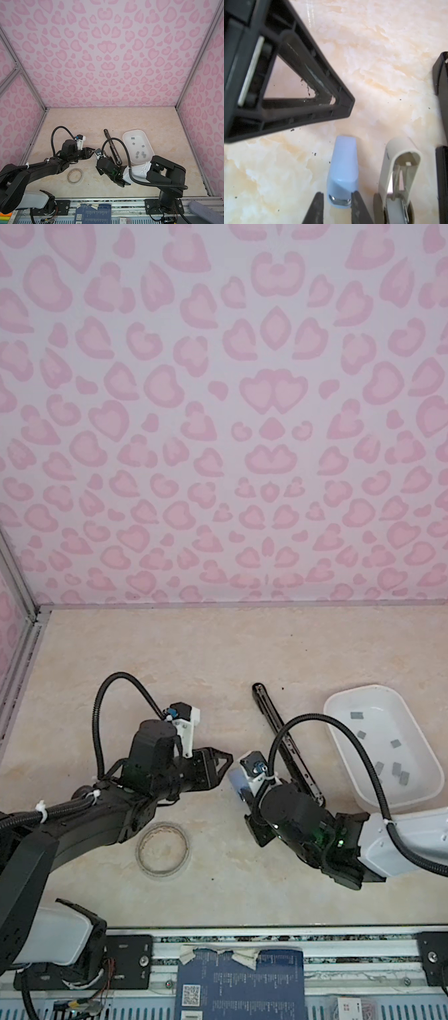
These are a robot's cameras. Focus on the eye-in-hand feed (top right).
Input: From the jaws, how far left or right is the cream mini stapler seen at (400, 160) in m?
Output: 0.047m to the right
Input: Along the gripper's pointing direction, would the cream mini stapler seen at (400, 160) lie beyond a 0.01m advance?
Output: yes
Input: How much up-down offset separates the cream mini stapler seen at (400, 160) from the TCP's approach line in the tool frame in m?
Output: 0.009m up
